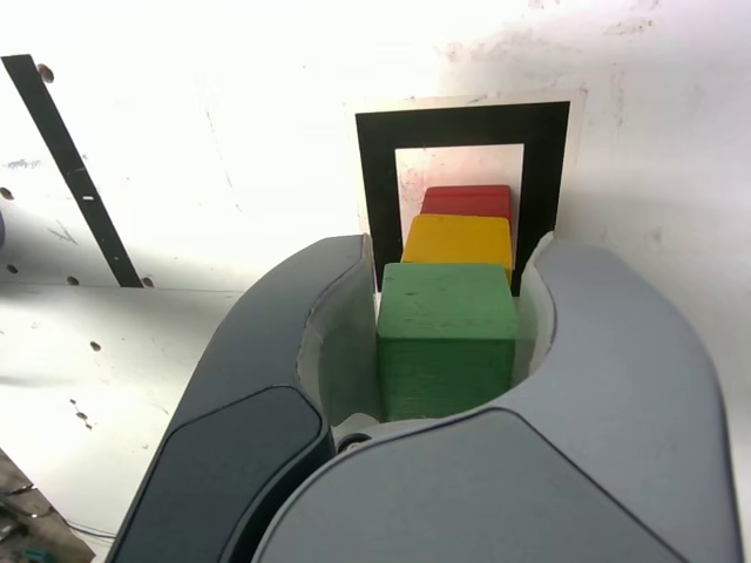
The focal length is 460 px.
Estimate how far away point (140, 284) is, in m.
0.320
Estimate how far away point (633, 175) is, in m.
0.211
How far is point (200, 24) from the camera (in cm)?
21.2
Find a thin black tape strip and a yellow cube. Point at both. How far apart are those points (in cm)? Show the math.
Thin black tape strip: pixel (19, 65), depth ≈ 24.3 cm
Yellow cube: pixel (441, 239), depth ≈ 18.2 cm
Offset across the image ≈ 23.8 cm
Depth offset = 24.3 - 18.2 = 6.1 cm
Total distance = √(offset across the image² + depth offset²) = √(23.8² + 6.1²) = 24.6 cm
